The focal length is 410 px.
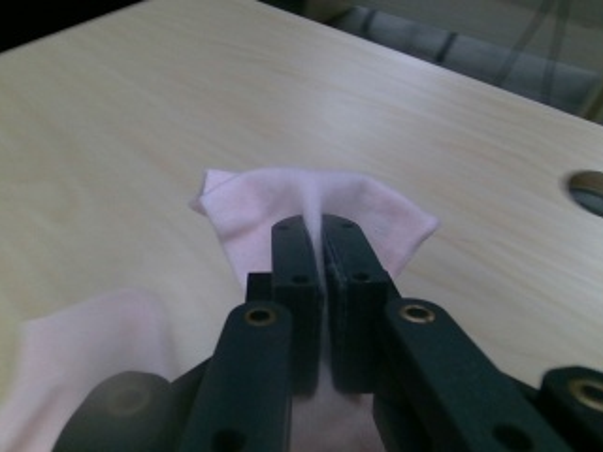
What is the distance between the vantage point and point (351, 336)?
78 mm

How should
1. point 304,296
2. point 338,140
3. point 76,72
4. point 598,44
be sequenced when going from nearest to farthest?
point 304,296
point 338,140
point 76,72
point 598,44

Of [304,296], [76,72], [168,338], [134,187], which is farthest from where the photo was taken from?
[76,72]

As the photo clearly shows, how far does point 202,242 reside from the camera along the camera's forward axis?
10.36 inches

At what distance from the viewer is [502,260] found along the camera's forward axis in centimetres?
26.0

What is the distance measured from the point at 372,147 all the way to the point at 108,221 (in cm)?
20.4

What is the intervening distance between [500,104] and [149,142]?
30.3cm

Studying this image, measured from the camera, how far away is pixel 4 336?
21.7 centimetres

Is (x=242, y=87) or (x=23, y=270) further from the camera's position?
(x=242, y=87)

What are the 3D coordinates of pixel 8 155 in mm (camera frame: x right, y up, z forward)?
(-240, 58, 319)

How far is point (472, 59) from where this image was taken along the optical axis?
166.1 centimetres

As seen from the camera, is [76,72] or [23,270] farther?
[76,72]

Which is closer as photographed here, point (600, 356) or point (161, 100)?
point (600, 356)

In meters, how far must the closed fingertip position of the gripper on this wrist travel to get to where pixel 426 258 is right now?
0.165

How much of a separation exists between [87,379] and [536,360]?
0.230m

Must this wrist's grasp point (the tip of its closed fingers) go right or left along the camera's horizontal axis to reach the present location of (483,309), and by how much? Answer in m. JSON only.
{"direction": "right", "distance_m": 0.100}

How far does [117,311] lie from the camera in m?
0.229

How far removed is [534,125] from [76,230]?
36.5 centimetres

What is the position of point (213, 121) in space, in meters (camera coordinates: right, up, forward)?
(-0.076, 0.090, 0.348)

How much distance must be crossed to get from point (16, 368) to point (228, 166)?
18.6 cm

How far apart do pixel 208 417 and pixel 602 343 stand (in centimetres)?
24.9

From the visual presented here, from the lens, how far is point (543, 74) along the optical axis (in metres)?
1.563

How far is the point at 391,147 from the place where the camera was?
329mm

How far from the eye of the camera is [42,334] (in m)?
0.218

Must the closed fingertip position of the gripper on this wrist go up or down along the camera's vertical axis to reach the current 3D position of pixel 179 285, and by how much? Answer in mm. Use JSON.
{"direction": "down", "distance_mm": 29}

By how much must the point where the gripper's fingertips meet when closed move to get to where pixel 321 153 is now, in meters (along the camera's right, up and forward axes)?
(0.013, 0.063, 0.210)

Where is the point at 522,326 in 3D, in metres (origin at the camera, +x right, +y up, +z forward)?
(0.121, -0.055, 0.231)
